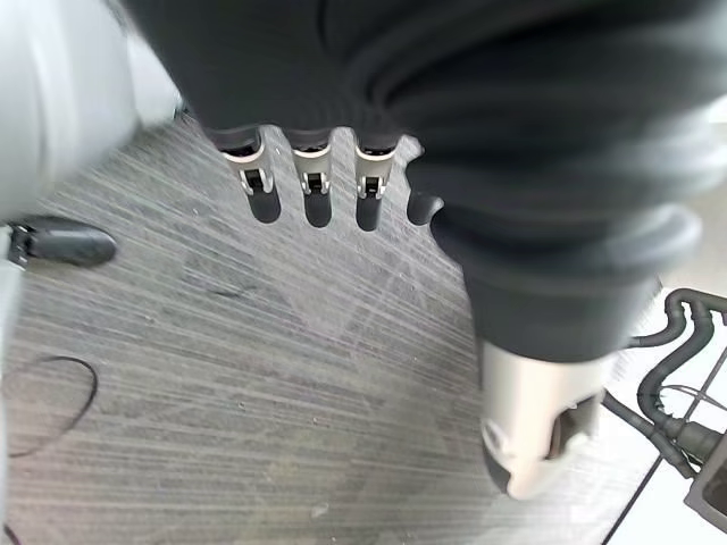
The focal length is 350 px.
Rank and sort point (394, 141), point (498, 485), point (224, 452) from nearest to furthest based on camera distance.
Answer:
point (498, 485) < point (394, 141) < point (224, 452)

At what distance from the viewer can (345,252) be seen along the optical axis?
0.759m

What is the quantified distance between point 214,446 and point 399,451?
21.95 inches

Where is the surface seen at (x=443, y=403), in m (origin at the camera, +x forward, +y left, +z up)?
(1.122, -0.232, -0.355)

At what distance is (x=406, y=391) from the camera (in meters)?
1.008

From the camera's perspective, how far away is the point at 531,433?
7.8cm

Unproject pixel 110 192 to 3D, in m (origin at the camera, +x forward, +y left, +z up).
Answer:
(0.536, 0.391, 0.150)

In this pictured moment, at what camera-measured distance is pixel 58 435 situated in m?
0.612

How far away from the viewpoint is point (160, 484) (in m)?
0.734

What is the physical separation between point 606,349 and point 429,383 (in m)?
1.028

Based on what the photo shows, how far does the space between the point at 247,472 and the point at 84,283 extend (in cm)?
54.1

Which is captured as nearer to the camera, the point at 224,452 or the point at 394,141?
the point at 394,141

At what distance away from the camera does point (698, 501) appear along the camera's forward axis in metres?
0.687

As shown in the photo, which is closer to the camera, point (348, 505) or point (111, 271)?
point (111, 271)

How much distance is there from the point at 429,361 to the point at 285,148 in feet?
2.231

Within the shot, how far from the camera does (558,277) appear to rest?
0.056 m

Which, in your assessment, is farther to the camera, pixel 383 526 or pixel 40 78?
pixel 383 526

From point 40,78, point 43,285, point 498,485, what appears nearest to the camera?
point 498,485

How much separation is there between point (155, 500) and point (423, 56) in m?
0.951

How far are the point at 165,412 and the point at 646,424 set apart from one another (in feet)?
3.699

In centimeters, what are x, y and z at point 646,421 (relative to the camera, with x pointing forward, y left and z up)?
(90.2, -70.6, -33.2)

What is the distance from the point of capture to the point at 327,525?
41.03 inches

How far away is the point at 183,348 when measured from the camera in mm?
665
